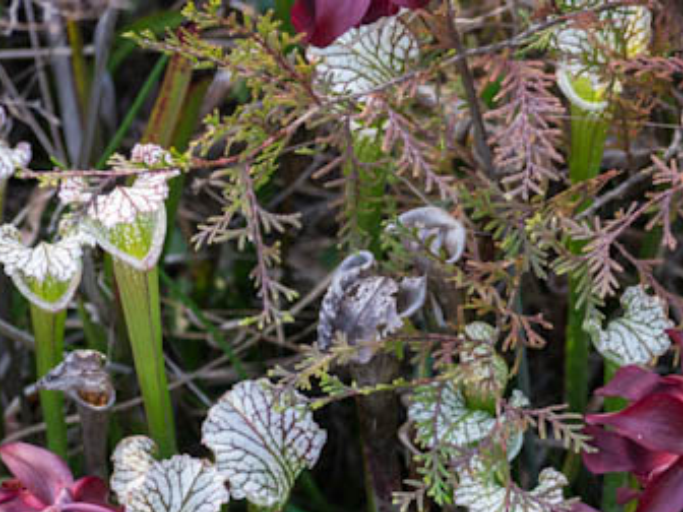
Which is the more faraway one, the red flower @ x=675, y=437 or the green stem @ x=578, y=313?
The green stem is more distant.

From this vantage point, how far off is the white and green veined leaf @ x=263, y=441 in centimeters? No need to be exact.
Somewhere near 79 cm.

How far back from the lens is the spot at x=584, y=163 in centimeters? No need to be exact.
Close to 87 cm.

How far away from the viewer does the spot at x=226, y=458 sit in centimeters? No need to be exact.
The depth is 78 cm.

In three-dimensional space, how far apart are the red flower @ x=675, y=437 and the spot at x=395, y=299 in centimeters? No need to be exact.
My estimate is 13 cm.

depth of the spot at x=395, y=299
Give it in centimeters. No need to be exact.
77 cm from the camera.

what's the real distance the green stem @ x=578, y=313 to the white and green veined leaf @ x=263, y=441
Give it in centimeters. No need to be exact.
The distance is about 20 cm.

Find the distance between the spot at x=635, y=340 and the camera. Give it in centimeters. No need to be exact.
Close to 79 cm.

